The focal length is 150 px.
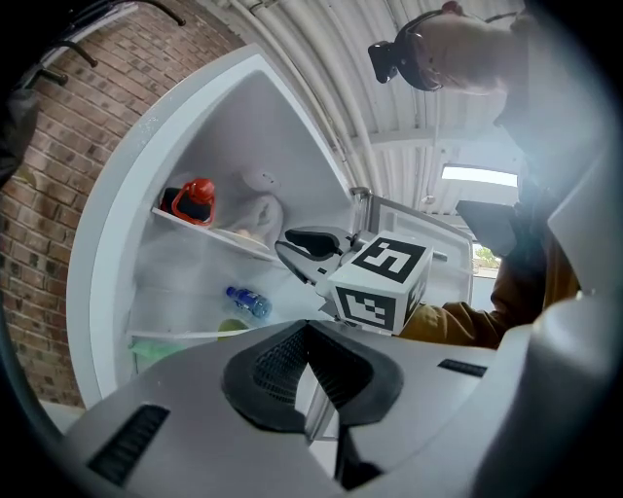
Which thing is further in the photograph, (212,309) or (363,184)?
(363,184)

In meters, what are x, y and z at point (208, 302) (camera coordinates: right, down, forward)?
(-0.379, 0.202, 0.473)

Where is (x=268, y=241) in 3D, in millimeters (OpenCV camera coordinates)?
(-143, -24, 498)

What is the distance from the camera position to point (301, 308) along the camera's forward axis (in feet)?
1.442

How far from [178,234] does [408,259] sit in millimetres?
587

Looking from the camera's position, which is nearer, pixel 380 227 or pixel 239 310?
pixel 380 227

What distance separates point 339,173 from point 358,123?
129.9 centimetres

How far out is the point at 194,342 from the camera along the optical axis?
0.386 meters

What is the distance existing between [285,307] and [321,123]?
1.540 m

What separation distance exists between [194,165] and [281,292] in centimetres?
51.2

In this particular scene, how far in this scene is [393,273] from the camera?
10.2cm

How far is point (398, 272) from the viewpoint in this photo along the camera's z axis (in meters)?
0.101

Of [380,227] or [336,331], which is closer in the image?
[336,331]

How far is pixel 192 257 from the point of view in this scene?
0.431 m

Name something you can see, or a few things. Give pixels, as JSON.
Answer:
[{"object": "plate", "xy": [251, 236]}]

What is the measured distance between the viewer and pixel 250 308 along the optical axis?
442 mm

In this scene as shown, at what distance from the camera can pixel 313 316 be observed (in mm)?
412

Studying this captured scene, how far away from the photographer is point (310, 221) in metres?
0.509
